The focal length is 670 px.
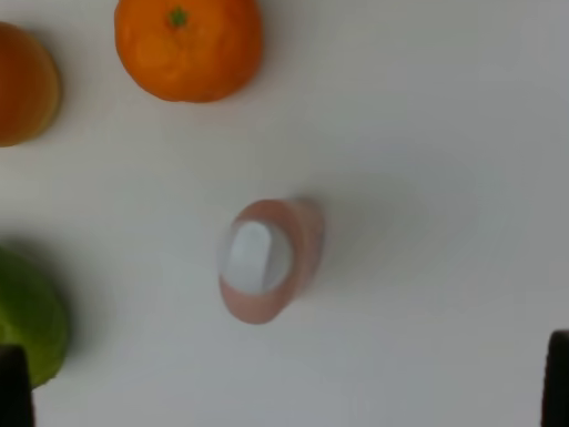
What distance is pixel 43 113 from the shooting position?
13.68 inches

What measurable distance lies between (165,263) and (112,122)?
82 mm

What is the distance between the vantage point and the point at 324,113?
1.160ft

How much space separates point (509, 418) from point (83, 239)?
238 millimetres

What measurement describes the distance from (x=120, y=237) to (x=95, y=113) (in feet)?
0.228

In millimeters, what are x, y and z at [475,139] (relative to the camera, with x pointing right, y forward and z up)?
(96, 345, 38)

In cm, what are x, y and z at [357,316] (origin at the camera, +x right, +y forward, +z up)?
(3.8, 35.0, -5.3)

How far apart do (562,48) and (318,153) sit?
5.17 inches

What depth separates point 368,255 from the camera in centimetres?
34.9

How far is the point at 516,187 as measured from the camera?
1.122 ft

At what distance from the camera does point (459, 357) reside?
0.344m

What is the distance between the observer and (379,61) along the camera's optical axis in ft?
1.152

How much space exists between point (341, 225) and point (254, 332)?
0.072 metres

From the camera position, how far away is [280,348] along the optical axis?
0.355 m

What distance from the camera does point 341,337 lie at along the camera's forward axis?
0.351 metres

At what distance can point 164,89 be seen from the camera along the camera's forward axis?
33.1 cm

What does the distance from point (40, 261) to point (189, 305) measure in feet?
0.283

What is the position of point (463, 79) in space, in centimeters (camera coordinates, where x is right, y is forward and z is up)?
(9.1, 34.6, 6.8)
